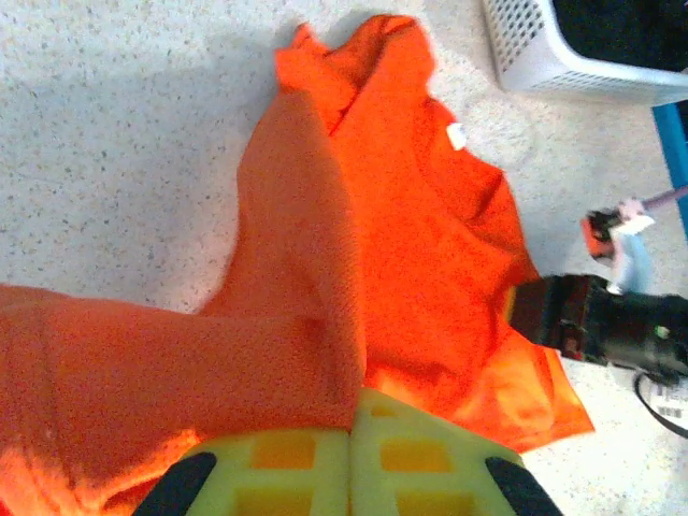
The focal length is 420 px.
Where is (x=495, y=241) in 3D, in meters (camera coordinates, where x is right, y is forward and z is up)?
(0.145, 0.402, 0.015)

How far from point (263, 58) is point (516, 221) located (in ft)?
0.929

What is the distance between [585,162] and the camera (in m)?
0.502

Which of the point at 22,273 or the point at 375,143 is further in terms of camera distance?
the point at 375,143

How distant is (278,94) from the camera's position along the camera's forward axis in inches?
14.43

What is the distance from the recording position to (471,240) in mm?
392

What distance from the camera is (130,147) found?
316 mm

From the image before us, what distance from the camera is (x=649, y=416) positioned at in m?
0.462

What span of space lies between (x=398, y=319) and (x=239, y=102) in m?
0.230

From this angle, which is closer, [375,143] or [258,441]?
[258,441]

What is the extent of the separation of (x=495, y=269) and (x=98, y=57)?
0.381 metres

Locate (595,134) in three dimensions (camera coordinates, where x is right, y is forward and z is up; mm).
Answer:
(314, 519, 153)

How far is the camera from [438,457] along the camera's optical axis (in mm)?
65

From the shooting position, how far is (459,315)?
0.386 metres

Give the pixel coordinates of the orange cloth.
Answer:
(323,258)

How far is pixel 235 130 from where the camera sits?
13.75 inches

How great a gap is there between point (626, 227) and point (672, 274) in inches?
10.95
